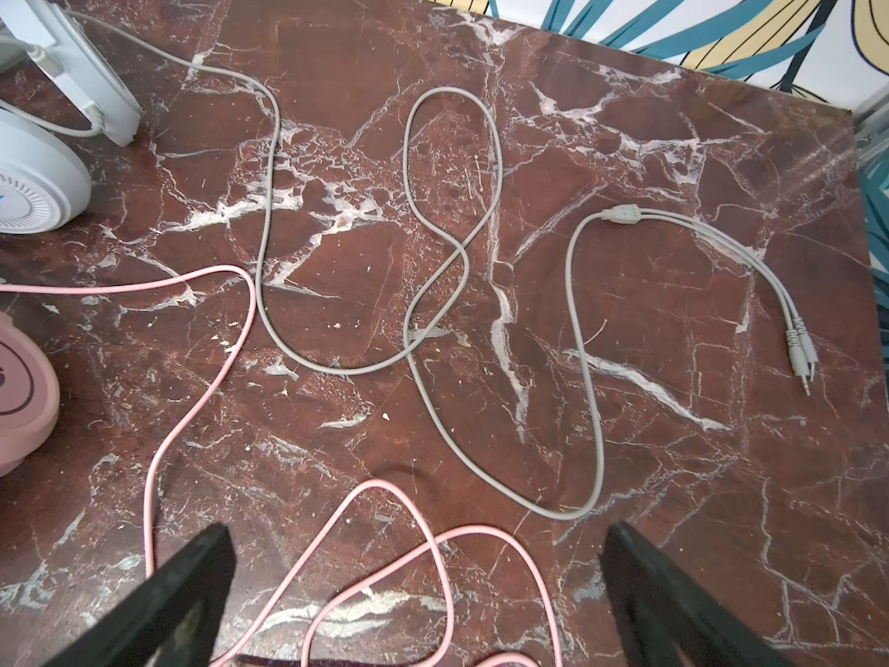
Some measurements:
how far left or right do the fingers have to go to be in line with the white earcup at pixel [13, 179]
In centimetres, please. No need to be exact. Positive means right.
-26
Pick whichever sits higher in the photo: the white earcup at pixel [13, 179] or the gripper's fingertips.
the white earcup at pixel [13, 179]
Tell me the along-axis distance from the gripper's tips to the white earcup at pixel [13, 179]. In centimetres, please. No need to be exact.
20
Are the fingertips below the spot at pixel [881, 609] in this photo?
no
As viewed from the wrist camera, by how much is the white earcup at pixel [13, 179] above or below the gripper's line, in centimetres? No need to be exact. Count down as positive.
-6
